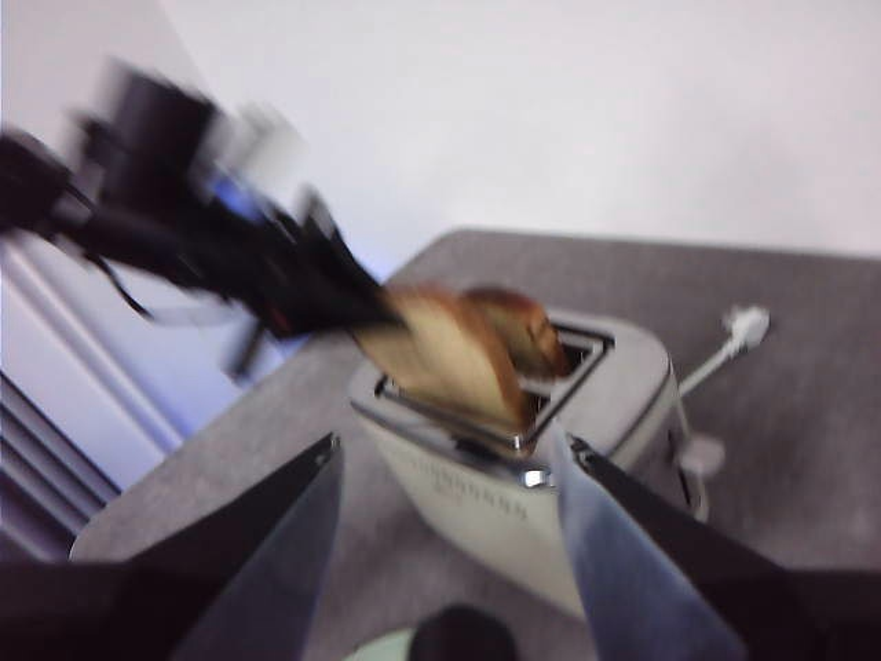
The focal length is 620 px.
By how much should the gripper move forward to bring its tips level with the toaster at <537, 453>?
8.7 inches
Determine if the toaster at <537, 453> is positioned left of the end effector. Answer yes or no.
no
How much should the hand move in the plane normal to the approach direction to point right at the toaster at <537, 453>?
right: 2.0 inches, down: 5.3 inches
